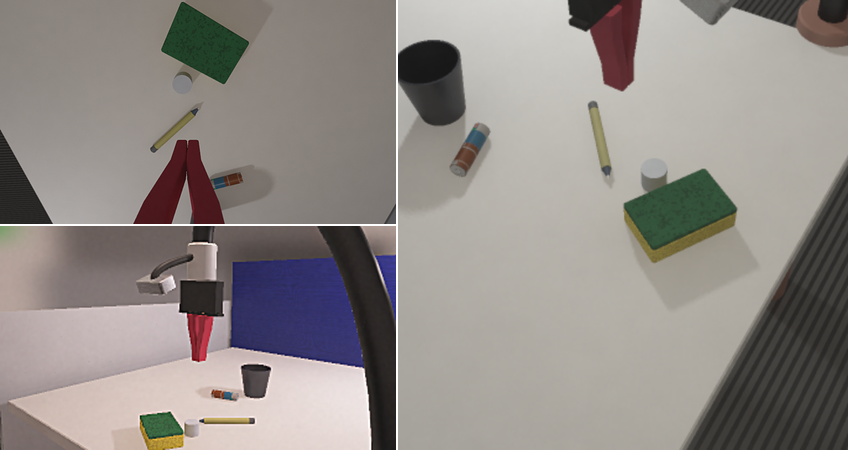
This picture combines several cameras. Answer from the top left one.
What's the lateral misalignment of the battery relative to the jaws? A rough figure will do. Reply in plain English. For the fingers to line up with the battery, the hand should shift 7 cm to the right.
What's the approach distance from the fingertips to the sponge? A rough figure will do. Reply in plain English. Depth-wise, along the approach, the sponge lies in front of the fingers by 12 cm.
distance left right from fingers to the marker? A rough figure will do. Reply in plain English. With respect to the gripper tips, the lateral displacement of the marker is 3 cm to the left.
Tell me the horizontal and vertical moves to align the end effector with the sponge. A rough figure will do. Reply in plain English. Getting the TCP in line with the sponge takes 2 cm to the right and 9 cm up.
